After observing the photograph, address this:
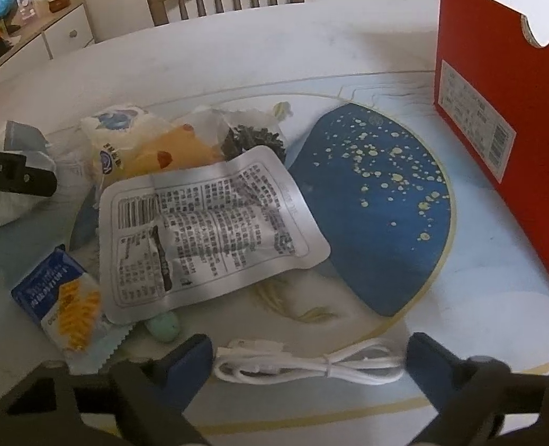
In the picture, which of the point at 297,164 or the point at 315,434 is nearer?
the point at 315,434

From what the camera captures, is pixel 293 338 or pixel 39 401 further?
pixel 293 338

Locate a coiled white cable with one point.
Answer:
[309, 366]

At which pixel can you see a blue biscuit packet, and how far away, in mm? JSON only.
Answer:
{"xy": [59, 305], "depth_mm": 182}

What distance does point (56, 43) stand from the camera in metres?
0.886

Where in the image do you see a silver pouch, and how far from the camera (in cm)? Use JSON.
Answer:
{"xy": [208, 226], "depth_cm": 17.8}

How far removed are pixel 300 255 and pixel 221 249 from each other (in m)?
0.040

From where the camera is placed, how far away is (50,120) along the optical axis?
38.7 cm

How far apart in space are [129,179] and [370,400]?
15.3 cm

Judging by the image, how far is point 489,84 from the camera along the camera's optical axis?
199 millimetres

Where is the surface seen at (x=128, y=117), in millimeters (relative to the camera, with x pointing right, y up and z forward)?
(-99, 71, 248)

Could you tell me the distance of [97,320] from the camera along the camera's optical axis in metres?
0.173

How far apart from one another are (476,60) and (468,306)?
0.150 metres

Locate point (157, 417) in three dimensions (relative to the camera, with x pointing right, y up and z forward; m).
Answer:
(-0.022, -0.036, 0.065)

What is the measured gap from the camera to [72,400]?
0.070 meters

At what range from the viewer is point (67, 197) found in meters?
0.273

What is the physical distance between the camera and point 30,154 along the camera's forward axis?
10.16 inches

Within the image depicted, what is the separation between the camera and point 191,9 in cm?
104.7

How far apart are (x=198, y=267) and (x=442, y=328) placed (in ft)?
0.375

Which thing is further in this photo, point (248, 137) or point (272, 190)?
point (248, 137)
